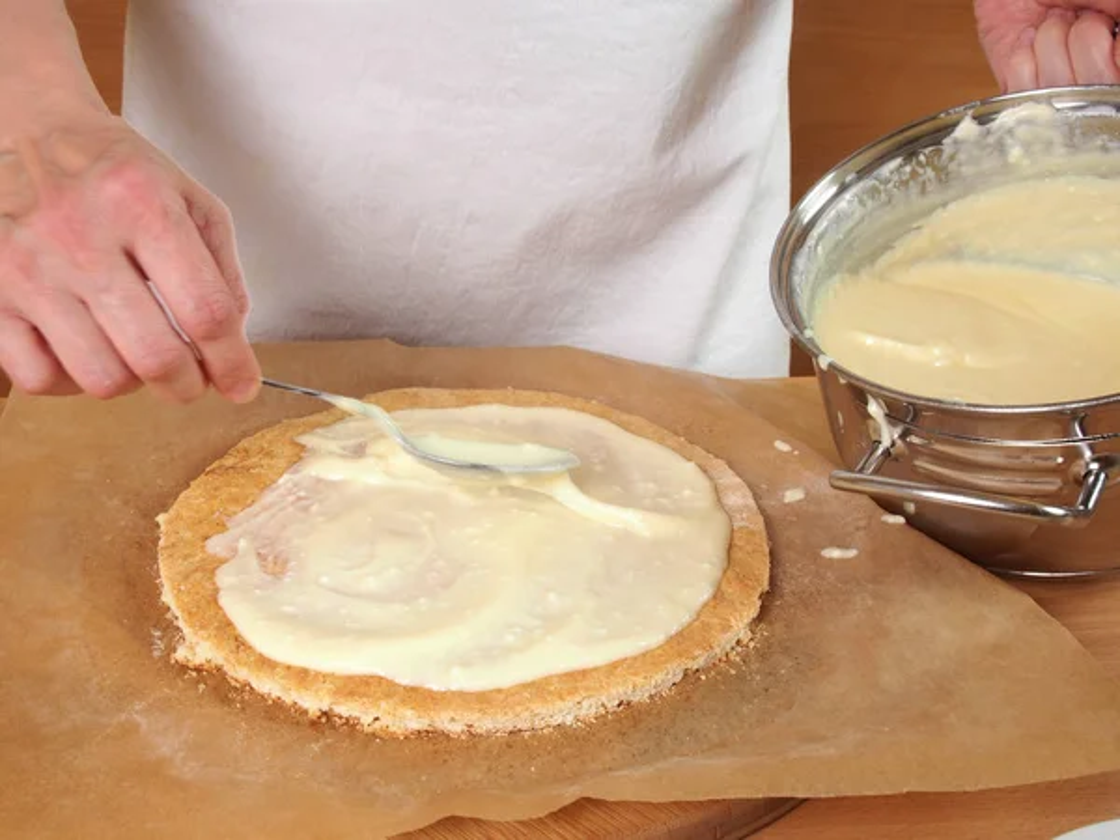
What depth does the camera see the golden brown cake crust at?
0.749 meters
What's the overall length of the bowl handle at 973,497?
0.095 meters
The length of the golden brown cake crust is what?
0.216 meters
